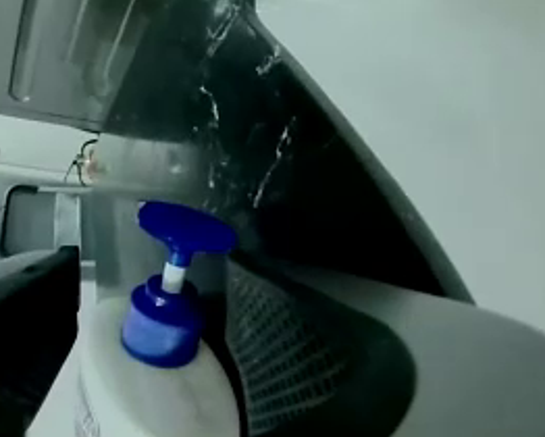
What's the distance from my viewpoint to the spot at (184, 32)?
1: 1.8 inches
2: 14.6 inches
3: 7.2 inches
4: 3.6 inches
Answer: 3
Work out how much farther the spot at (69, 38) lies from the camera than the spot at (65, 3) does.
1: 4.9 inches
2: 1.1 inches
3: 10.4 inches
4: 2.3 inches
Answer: 4
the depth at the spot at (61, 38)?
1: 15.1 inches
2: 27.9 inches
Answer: 1
